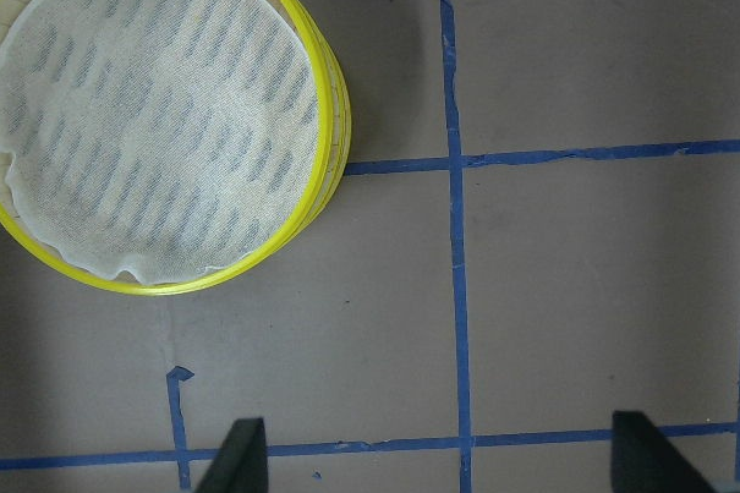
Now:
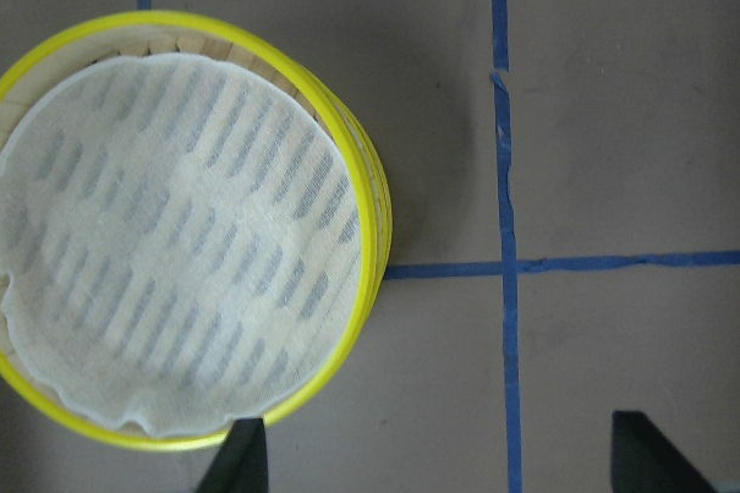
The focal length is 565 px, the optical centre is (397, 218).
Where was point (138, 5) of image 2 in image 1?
out of view
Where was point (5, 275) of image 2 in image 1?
[8, 154]
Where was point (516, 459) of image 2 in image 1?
[463, 332]
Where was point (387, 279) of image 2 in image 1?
[348, 174]
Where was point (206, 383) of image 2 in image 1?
[188, 247]
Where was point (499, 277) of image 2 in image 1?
[447, 171]
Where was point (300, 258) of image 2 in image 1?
[268, 138]
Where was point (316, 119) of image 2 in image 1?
[280, 13]
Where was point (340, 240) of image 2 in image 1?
[303, 121]
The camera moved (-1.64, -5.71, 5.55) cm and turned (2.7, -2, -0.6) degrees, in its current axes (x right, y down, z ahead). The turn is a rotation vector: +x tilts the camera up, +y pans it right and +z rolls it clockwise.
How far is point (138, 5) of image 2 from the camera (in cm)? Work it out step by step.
Same point in image 1: out of view, so can't triangulate
Estimated depth ≈ 38.8 cm
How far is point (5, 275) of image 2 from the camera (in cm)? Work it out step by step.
Same point in image 1: (8, 154)
Lens distortion: small
Without the rotation = (8, 154) rotated by (-2.7, 2, 0.6) degrees = (39, 178)
Shift in y = 178 − 275 = -97 px
Pixels from centre = 178 − 218 = -40 px
Depth = (focal length × move down − pixels from centre × move ahead) / shift = (565 × (-5.71) − (-40) × 5.55) / (-97) = (-3226.15 − (-222)) / (-97) = -3004.15 / (-97) = 31.0 cm
